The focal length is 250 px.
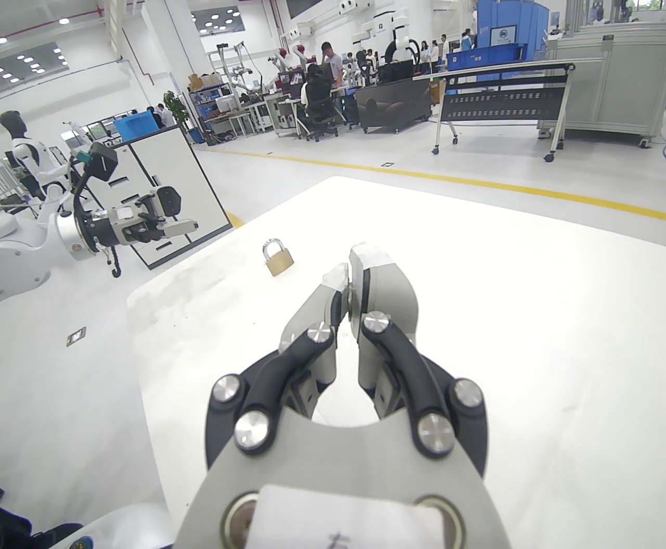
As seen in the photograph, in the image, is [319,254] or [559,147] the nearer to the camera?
[319,254]

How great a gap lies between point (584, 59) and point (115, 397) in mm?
3701

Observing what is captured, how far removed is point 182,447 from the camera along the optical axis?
0.818 feet

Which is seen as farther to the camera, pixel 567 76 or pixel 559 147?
pixel 559 147

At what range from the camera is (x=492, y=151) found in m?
2.409

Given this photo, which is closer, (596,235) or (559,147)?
(596,235)

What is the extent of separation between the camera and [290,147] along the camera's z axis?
4.325 meters

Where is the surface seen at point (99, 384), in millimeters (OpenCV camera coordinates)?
(-1324, 688, 1248)

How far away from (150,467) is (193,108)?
598.8 cm

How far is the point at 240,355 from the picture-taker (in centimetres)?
32.4

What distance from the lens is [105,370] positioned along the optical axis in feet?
4.316

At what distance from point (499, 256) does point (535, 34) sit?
244.33 inches

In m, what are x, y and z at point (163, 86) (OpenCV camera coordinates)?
(-3.943, -3.977, 5.211)

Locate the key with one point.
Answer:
[350,300]

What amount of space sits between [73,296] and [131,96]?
5.334 m

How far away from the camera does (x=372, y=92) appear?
3449mm

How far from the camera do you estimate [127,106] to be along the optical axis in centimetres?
498.5

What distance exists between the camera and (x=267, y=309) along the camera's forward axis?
0.377 metres
